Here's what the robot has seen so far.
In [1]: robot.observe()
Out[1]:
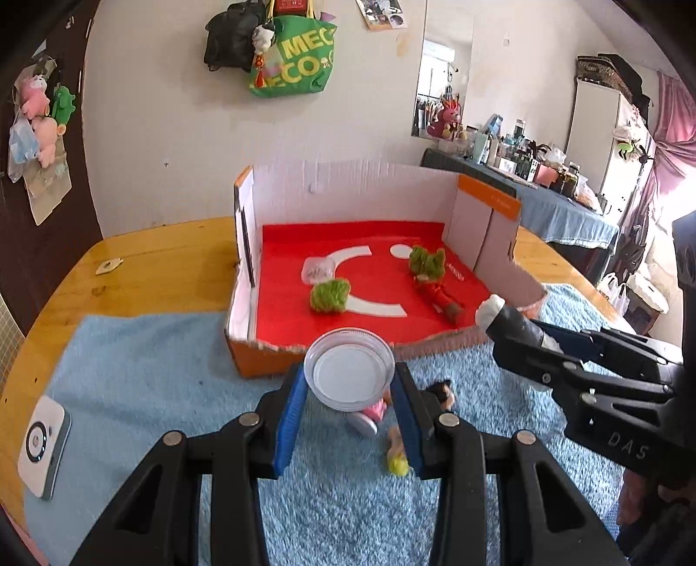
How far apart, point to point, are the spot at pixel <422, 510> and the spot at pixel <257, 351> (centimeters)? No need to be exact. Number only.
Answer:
14
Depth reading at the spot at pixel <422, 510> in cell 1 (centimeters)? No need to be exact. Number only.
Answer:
12
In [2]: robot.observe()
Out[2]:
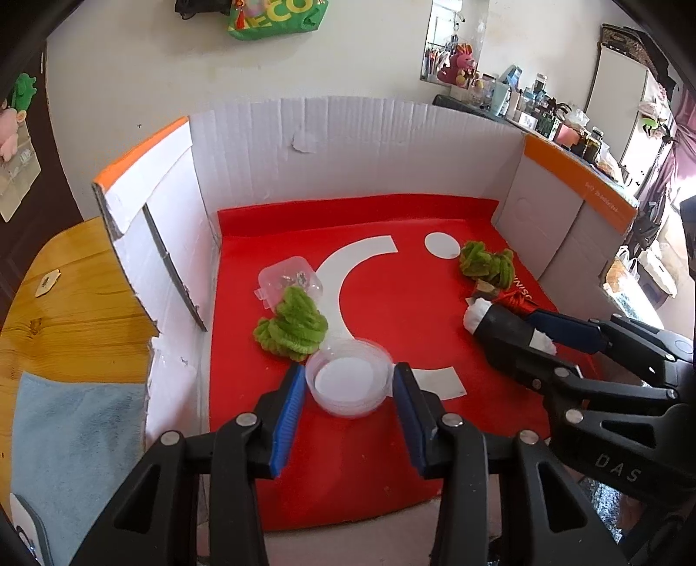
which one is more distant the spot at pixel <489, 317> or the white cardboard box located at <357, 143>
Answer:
white cardboard box located at <357, 143>
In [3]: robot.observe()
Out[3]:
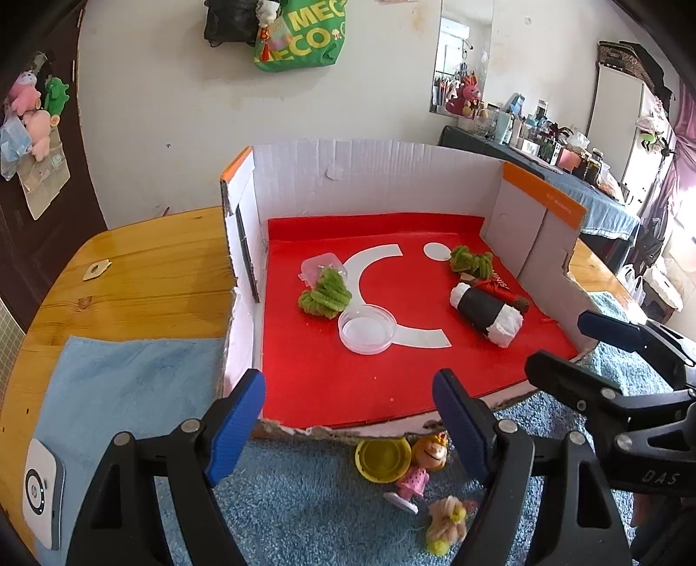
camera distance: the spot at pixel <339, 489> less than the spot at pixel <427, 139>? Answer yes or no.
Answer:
Yes.
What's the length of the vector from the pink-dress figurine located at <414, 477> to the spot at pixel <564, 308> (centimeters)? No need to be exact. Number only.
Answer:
20
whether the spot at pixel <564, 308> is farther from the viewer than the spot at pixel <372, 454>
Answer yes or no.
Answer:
Yes.
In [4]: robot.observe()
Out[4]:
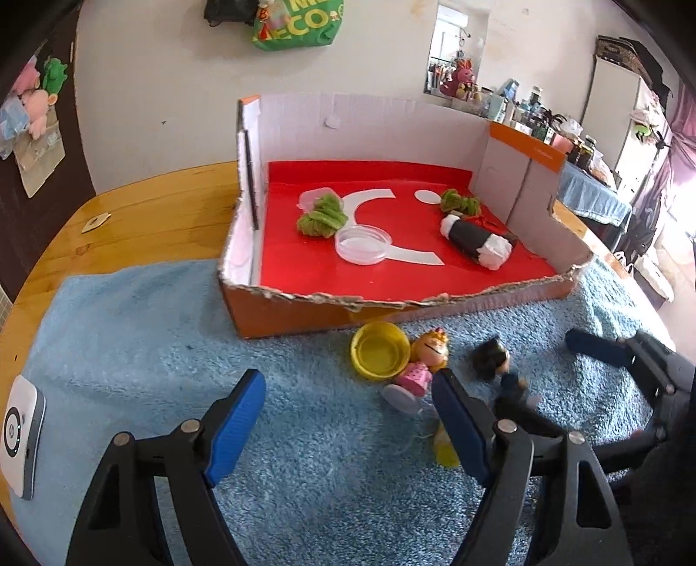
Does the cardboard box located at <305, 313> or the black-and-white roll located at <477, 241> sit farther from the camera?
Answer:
black-and-white roll
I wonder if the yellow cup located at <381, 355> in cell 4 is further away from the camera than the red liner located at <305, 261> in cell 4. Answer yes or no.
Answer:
No.
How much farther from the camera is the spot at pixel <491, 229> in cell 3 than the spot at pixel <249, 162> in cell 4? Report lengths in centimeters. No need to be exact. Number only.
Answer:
12
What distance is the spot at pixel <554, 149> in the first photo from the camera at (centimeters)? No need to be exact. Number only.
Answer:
105
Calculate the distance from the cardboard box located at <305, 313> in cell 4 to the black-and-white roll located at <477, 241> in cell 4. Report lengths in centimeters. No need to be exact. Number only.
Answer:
16
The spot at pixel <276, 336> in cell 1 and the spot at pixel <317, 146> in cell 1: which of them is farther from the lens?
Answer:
spot at pixel <317, 146> in cell 1
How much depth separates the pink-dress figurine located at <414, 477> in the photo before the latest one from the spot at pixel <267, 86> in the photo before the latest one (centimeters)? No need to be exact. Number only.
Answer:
69
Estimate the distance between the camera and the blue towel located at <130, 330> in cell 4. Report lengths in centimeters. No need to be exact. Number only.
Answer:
14
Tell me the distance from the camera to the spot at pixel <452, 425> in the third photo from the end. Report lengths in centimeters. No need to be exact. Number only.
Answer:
7
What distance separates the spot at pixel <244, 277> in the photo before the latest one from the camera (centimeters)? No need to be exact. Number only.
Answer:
18
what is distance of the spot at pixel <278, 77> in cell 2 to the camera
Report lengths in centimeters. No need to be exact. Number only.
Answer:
74
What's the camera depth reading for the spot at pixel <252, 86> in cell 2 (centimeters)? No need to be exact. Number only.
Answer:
74
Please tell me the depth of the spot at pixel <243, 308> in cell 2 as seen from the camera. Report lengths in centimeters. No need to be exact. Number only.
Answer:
16
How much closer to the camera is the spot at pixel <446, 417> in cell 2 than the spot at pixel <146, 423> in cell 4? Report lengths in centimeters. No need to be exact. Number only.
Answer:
2
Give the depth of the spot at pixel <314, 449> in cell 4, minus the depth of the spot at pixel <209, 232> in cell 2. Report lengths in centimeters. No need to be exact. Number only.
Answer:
-6
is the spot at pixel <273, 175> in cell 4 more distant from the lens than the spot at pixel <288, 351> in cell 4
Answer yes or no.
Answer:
Yes.
